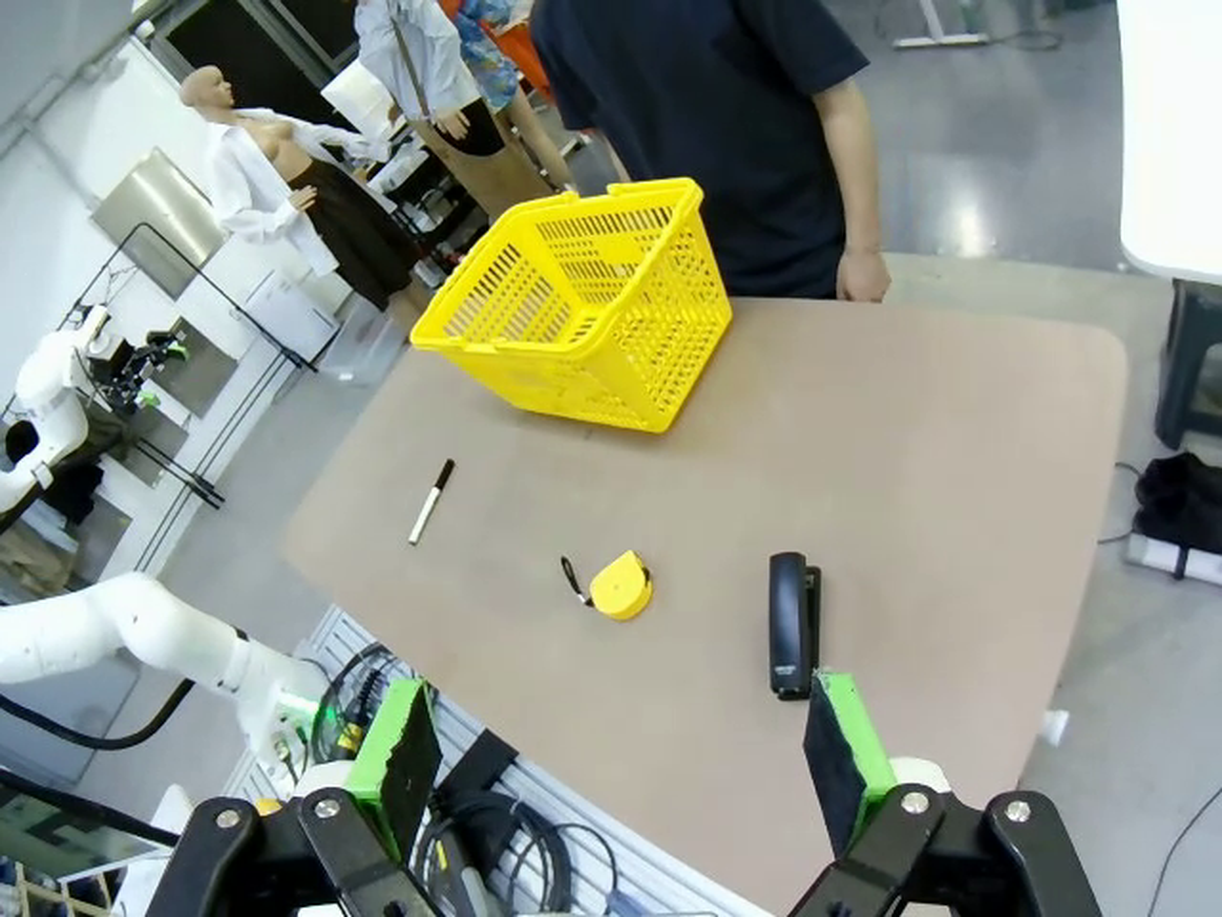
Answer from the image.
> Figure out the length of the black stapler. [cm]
11.8 cm
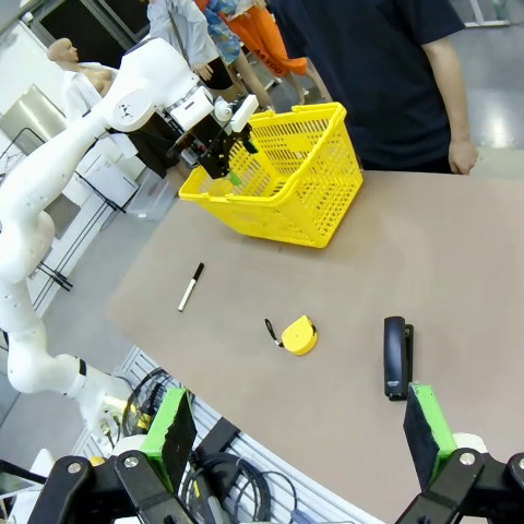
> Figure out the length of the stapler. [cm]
11.8 cm
